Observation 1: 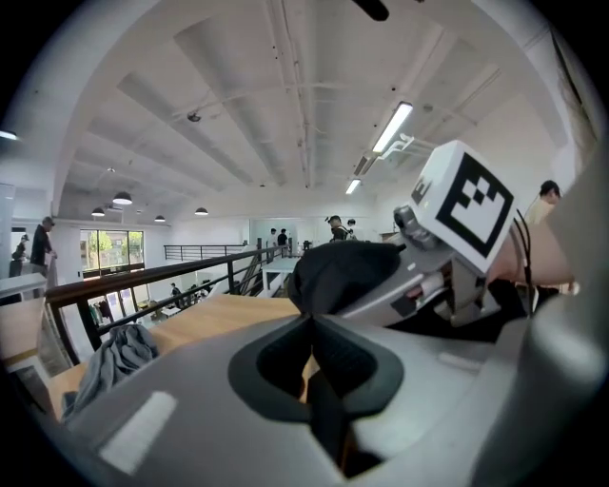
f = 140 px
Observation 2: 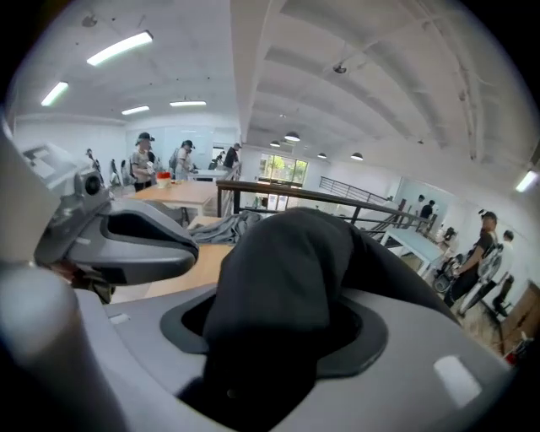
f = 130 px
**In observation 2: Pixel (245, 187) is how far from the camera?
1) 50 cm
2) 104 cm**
2

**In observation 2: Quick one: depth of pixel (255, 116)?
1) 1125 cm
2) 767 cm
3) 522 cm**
3

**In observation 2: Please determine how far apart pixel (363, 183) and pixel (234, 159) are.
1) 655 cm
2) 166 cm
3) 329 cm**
1

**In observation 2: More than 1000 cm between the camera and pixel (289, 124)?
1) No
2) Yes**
1

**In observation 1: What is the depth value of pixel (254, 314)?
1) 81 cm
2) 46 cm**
1

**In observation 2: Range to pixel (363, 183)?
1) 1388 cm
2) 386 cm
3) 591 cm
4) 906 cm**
3

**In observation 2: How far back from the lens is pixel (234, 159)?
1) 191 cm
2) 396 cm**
2

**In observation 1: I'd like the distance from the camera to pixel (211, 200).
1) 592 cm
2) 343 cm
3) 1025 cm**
1

